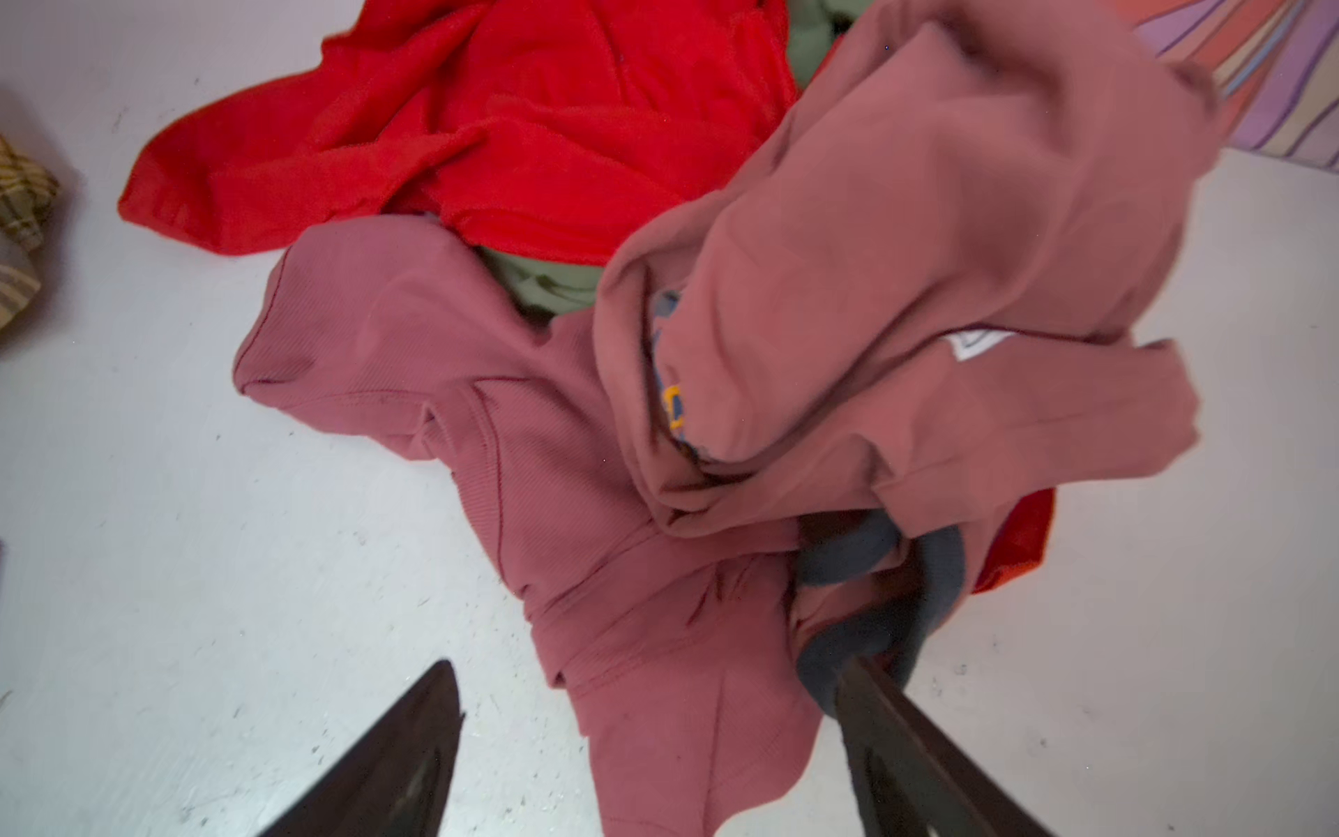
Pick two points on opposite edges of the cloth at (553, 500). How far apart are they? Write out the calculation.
Physical size ≈ 31.6 cm
Opposite edges: (325, 225), (789, 786)
Size in pixels = √((789 − 325)² + (786 − 225)²) = 728 px
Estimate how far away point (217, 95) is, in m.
0.312
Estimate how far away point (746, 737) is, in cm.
17.8
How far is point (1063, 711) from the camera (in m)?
0.211
